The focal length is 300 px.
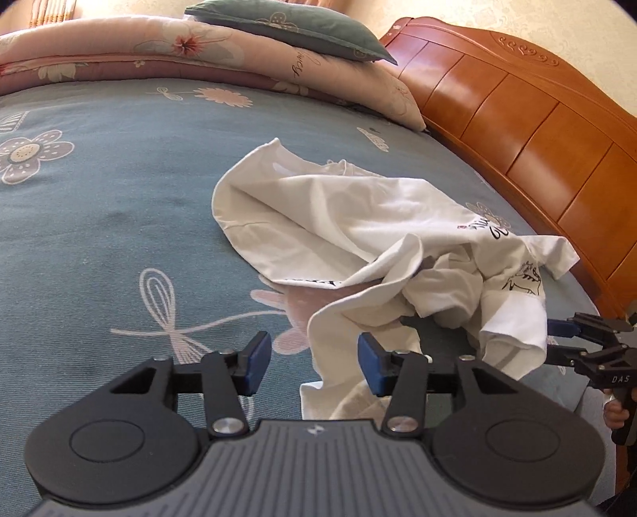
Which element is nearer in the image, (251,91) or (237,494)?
(237,494)

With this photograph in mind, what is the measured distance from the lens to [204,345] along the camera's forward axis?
196 mm

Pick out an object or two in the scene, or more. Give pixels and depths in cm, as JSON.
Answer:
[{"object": "crumpled white shirt", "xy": [342, 223], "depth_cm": 29.3}, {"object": "wooden headboard", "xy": [518, 131], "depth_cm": 80.0}, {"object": "blue flowered bedspread", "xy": [100, 223], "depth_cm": 22.5}]

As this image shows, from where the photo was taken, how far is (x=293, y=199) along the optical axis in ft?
1.010

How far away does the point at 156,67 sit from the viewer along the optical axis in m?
0.574

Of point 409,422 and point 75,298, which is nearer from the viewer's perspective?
point 409,422

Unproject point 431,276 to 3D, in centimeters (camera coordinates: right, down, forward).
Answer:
(10.2, 0.7, 24.5)

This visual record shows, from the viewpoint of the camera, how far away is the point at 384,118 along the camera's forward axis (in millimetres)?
983

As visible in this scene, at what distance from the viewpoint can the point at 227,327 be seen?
212mm

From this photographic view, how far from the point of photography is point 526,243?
518 millimetres

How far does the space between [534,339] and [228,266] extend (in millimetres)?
267

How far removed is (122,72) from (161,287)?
0.743 m

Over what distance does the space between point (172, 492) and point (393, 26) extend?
2.001 m

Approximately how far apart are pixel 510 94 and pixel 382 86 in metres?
0.521

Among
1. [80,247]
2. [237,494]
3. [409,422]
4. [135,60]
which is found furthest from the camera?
[135,60]

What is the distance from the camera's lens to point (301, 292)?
26.4cm

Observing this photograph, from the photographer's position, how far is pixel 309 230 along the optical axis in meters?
0.315

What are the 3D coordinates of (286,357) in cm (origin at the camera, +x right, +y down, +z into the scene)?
(-2.1, 6.6, 21.4)
